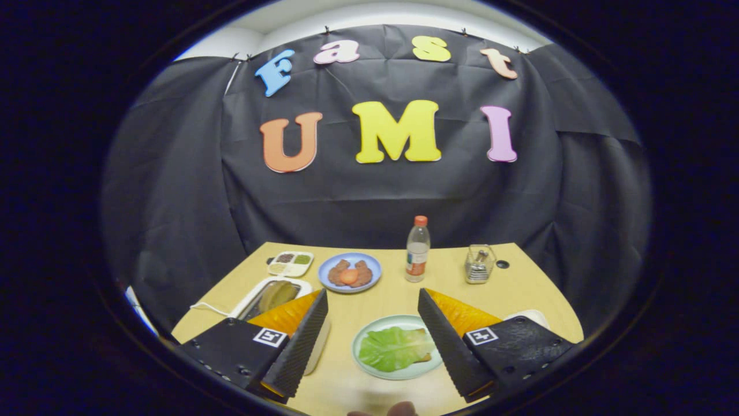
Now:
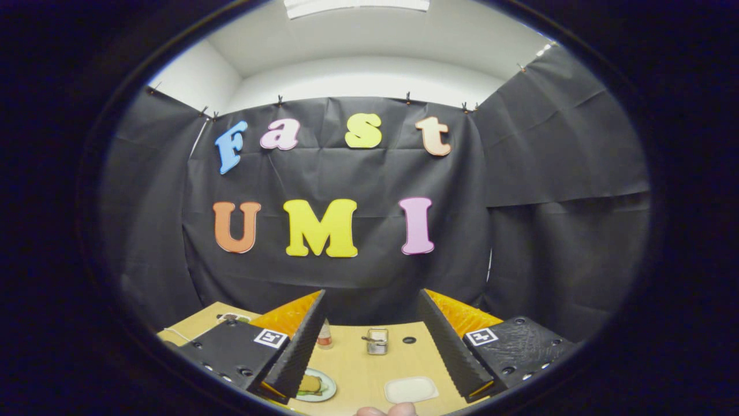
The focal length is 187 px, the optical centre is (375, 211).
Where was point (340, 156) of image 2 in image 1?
[411, 65]
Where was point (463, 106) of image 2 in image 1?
[516, 48]
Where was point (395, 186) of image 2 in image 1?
[472, 95]
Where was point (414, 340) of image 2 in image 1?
[507, 264]
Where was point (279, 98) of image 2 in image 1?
[326, 28]
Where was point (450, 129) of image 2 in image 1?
[511, 60]
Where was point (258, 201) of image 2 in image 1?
[318, 111]
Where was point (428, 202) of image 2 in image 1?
[508, 113]
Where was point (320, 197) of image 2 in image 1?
[395, 99]
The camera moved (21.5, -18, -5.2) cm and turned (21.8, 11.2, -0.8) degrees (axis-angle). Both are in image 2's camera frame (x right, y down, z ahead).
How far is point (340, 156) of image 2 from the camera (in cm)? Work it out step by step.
Same point in image 1: (411, 65)
Lens distortion: too large to triangulate
Depth by eye ~ 88.8 cm
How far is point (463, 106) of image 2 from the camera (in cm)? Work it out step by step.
Same point in image 1: (516, 48)
Lens distortion: too large to triangulate
Depth by eye ~ 96.5 cm
